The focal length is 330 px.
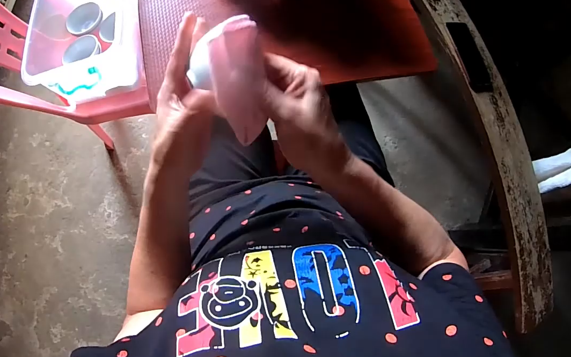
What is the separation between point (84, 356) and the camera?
252 millimetres

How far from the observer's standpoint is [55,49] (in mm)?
630

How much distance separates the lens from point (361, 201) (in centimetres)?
32.0

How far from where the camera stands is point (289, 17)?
1.958 ft

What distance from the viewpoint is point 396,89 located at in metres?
1.231

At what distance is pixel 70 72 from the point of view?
0.536 m

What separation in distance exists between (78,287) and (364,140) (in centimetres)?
105.3

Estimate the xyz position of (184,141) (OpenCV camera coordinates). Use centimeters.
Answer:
(-9.1, -3.4, 29.1)

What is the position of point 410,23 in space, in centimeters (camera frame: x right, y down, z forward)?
(28.2, -32.4, 61.7)

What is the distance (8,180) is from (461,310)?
149.4 cm

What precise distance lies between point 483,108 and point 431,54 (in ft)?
0.575

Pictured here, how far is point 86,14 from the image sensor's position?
0.649 m

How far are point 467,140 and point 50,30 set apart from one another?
156.7 centimetres

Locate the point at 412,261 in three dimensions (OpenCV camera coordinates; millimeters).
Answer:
(146, 92, 346)

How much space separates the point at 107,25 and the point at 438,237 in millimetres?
790

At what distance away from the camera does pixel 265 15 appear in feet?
1.933

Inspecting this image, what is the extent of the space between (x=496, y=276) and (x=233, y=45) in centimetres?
82.3

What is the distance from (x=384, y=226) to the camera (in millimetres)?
337
